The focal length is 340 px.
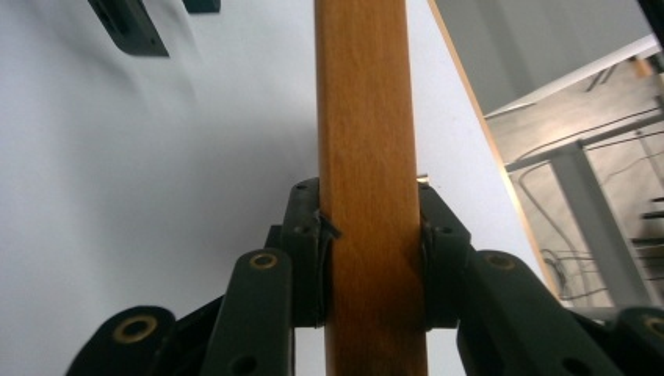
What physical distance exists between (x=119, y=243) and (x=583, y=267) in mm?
2769

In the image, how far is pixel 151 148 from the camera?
188 mm

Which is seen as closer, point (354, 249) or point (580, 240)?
point (354, 249)

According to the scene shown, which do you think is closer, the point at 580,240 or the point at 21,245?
the point at 21,245

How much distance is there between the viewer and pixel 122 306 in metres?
0.161

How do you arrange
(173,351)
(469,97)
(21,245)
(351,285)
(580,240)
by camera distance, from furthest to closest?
1. (580,240)
2. (469,97)
3. (21,245)
4. (351,285)
5. (173,351)

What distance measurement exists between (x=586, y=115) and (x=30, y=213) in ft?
12.918

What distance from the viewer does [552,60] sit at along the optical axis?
4.826 ft

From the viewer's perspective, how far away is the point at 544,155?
64.52 inches

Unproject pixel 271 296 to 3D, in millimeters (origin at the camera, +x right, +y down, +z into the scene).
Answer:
(-11, 20, 63)

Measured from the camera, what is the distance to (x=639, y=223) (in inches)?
117.55

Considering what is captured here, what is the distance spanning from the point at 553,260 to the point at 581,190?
0.671 m

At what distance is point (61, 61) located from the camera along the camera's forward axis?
0.569 ft

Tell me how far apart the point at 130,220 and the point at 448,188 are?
0.922 ft

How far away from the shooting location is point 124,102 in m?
0.186

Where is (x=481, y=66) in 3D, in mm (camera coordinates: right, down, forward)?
(750, -608, 1680)

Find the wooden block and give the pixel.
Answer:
(365, 157)

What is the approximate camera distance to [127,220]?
172 mm
